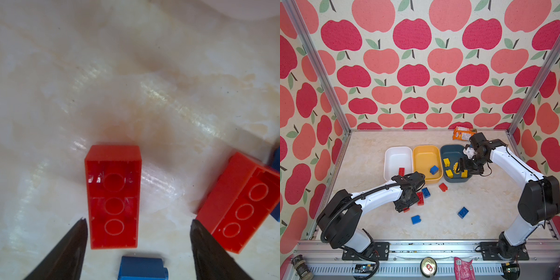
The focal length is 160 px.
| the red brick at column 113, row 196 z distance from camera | 97 millimetres. |
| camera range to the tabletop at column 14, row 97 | 94 millimetres. |
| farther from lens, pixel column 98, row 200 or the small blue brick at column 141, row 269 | The small blue brick at column 141, row 269. |
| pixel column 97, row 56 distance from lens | 90 millimetres. |
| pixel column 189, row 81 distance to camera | 99 millimetres. |
